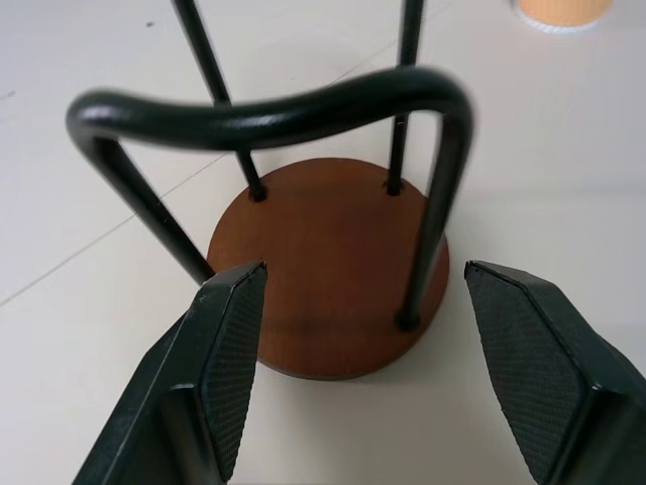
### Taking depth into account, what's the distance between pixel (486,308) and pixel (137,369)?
75 millimeters

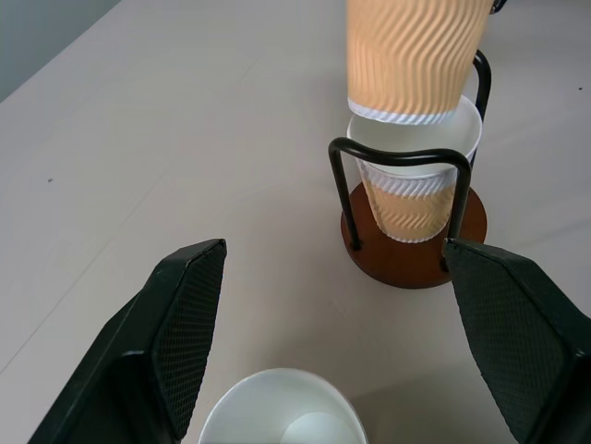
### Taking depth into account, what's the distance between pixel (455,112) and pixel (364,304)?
134 millimeters

